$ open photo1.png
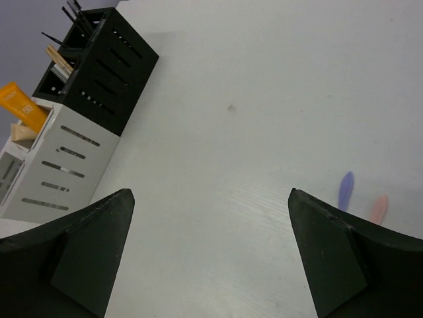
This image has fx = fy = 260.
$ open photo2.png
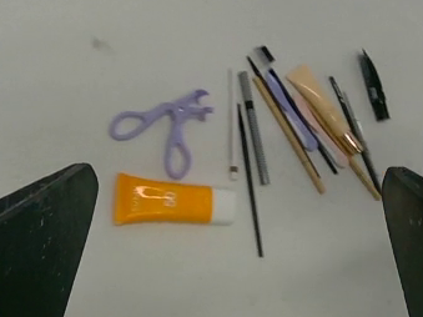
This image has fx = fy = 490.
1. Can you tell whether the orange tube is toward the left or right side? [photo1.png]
left
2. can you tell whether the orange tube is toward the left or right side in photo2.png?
left
